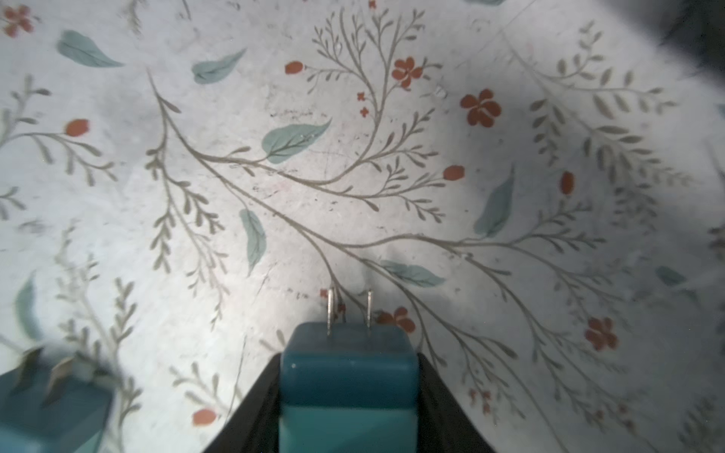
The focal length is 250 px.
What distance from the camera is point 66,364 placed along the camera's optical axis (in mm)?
105

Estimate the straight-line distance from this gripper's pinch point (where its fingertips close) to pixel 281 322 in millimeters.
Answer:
37

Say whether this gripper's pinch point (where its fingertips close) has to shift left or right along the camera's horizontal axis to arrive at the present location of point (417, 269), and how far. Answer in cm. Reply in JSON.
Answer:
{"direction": "right", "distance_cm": 2.7}

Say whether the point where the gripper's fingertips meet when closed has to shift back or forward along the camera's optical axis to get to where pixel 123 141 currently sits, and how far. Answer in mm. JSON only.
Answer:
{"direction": "forward", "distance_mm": 18}

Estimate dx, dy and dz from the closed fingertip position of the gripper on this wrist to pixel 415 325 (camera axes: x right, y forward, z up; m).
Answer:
(0.026, 0.015, 0.009)

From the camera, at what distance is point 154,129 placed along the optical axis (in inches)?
4.44

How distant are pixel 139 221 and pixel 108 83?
6.0 cm

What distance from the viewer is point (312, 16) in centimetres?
11.3

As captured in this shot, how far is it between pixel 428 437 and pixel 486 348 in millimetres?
51

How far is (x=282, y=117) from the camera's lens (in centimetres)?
11.2

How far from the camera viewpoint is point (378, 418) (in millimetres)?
75

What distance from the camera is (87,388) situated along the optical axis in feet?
0.350

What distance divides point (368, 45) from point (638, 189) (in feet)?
0.431

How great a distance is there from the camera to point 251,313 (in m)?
0.111

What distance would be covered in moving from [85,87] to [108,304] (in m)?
0.091

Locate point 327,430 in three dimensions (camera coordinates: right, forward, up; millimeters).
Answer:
(-8, 74, -56)

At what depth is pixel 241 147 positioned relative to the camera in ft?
0.368

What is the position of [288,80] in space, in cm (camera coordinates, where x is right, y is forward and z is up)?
(-2.9, 11.3, 5.9)

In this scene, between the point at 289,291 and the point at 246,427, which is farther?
the point at 289,291

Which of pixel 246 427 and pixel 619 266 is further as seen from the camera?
pixel 619 266

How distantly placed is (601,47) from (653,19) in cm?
2.5

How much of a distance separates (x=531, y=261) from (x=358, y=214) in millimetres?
78

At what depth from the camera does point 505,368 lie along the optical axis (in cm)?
11.0

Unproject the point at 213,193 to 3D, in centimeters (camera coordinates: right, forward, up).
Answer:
(-6.2, 11.2, 1.2)
